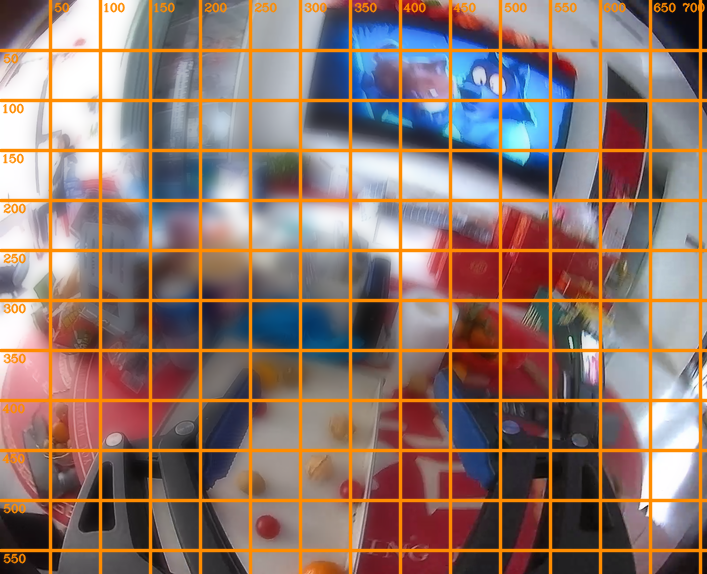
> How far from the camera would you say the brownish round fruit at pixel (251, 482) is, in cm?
about 19 centimeters
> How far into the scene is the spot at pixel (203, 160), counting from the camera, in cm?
about 167 centimeters
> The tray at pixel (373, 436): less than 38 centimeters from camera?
yes
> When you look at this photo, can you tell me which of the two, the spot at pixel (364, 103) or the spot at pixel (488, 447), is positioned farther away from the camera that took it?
the spot at pixel (364, 103)
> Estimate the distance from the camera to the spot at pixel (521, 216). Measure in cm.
about 127 centimeters
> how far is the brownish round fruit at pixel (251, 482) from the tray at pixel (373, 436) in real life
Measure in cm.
about 13 centimeters
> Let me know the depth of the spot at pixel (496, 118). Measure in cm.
about 129 centimeters
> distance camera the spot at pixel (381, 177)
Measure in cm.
about 176 centimeters
